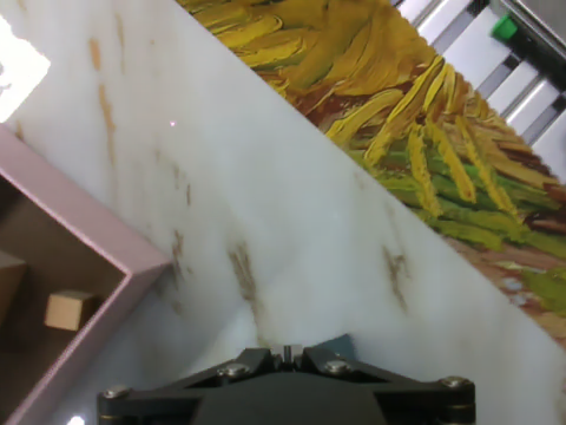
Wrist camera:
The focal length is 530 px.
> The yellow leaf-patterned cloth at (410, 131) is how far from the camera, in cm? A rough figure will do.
Roughly 33 cm.
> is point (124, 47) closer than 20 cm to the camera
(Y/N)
N.
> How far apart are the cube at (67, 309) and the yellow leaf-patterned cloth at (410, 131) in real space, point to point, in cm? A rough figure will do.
Roughly 23 cm.
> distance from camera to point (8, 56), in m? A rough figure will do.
Roughly 0.34 m.
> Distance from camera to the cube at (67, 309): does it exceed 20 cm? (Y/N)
Y.
